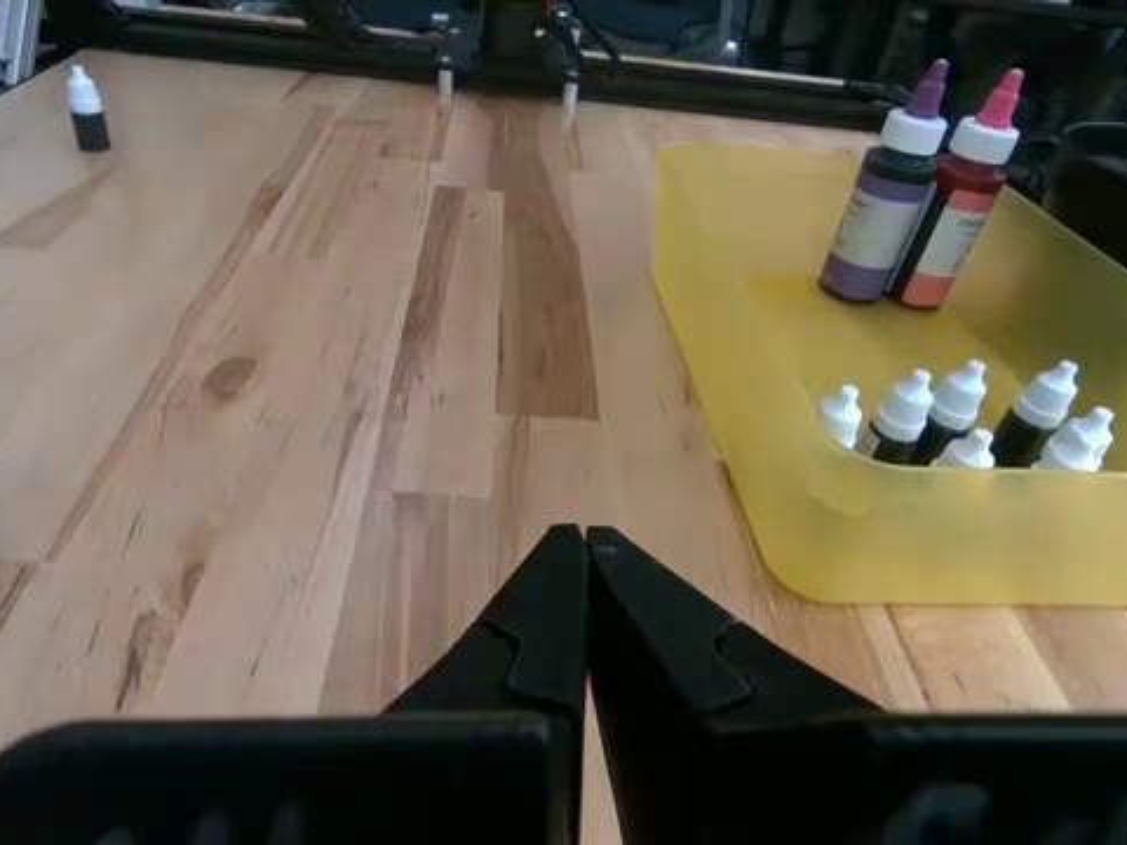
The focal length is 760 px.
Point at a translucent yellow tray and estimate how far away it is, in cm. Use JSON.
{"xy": [872, 531], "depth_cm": 22.7}
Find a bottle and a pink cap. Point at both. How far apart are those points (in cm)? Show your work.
Bottle: at (898, 172), depth ≈ 37.2 cm
Pink cap: at (999, 109), depth ≈ 36.8 cm
Offset across the image ≈ 5.6 cm
Depth offset = 37.2 - 36.8 = 0.4 cm
Distance = √(offset across the image² + depth offset²) = √(5.6² + 0.4²) = 5.6 cm
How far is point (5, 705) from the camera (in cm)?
19.6
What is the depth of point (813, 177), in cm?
40.4
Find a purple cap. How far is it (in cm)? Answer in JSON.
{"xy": [923, 102], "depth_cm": 36.1}
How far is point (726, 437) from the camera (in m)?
0.297
